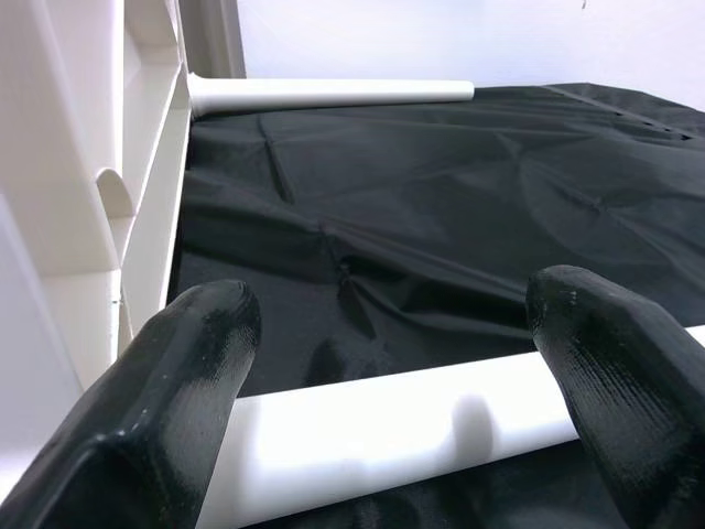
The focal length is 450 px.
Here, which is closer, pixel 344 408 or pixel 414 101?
pixel 344 408

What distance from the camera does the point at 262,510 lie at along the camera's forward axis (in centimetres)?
12.8

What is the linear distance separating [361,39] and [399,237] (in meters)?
0.45

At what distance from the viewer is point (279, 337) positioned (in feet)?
0.73

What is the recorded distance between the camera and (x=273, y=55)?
0.60m

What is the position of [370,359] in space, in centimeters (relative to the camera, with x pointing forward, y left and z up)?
(20.9, -0.7, -4.5)

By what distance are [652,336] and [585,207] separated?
30.1 cm

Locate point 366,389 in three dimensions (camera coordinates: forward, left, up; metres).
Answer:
(0.150, -0.003, -0.042)

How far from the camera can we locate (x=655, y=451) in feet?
0.21

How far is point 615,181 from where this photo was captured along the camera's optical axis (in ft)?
1.25

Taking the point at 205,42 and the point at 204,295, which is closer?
the point at 204,295

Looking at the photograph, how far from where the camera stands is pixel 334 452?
0.442 feet

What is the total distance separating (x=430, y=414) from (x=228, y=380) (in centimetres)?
8.4

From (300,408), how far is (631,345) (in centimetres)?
10.0

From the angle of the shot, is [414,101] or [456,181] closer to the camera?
[456,181]

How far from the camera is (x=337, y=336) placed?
0.22 m

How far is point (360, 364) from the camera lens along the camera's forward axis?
0.680 ft
